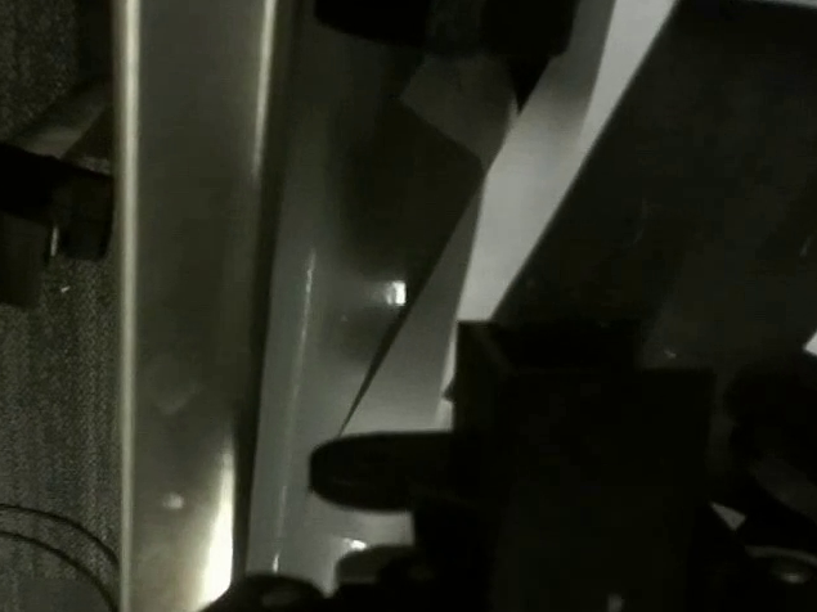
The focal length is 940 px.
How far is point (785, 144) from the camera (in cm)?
17.2
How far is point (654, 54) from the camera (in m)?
0.163
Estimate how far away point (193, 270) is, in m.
0.113
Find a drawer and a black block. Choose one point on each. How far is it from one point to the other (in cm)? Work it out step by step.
Drawer: at (202, 291), depth ~ 11.4 cm
Black block: at (601, 485), depth ~ 13.4 cm
Offset in the image plane ~ 5.9 cm
Depth offset = 13.4 - 11.4 = 2.0 cm
Straight-line distance = sqrt(offset in the image plane**2 + depth offset**2) = sqrt(5.9**2 + 2.0**2) = 6.2 cm
